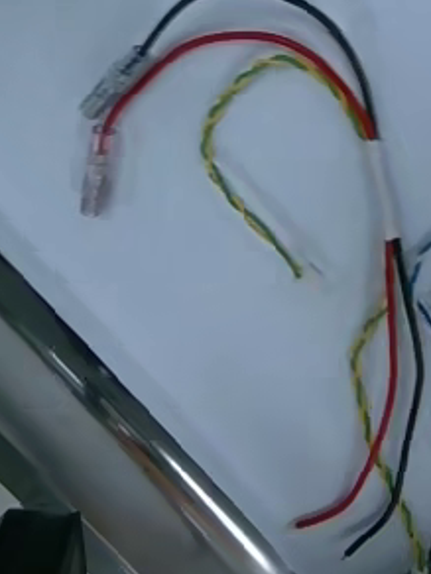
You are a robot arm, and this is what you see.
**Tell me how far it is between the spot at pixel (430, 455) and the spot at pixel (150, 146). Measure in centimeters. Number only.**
11

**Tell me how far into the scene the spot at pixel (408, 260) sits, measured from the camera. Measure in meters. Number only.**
0.19

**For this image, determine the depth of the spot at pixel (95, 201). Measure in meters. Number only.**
0.20

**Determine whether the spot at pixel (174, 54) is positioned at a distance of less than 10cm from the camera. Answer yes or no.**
no

